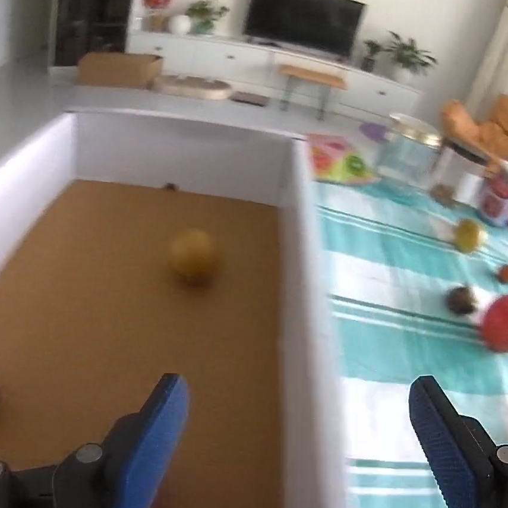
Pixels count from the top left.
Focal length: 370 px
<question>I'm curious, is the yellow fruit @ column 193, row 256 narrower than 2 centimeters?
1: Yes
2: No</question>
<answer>2</answer>
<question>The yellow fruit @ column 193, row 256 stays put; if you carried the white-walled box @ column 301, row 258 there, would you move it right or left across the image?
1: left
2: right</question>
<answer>1</answer>
